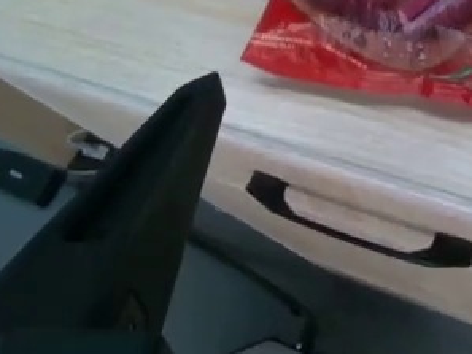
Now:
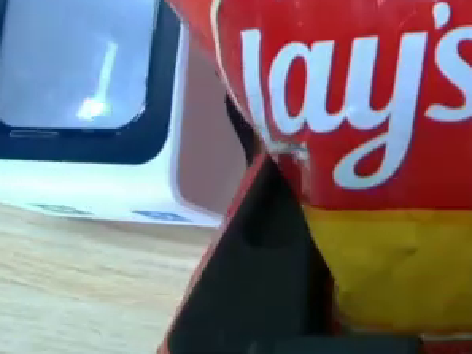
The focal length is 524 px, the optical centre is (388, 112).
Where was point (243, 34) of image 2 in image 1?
out of view
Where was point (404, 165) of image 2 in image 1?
out of view
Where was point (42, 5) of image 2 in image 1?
out of view
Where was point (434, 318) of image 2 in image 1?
out of view
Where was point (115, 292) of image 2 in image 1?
out of view
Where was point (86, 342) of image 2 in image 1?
[116, 25]
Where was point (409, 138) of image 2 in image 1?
out of view
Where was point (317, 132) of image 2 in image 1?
out of view
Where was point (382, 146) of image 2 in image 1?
out of view
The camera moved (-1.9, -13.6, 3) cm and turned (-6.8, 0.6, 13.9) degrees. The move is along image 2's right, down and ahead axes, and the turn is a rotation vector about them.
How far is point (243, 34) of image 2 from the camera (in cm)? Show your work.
Match in image 1: out of view, so can't triangulate
Depth by eye ≈ 6.8 cm
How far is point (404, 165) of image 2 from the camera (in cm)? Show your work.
Match in image 1: out of view, so can't triangulate
Depth by eye ≈ 6.8 cm
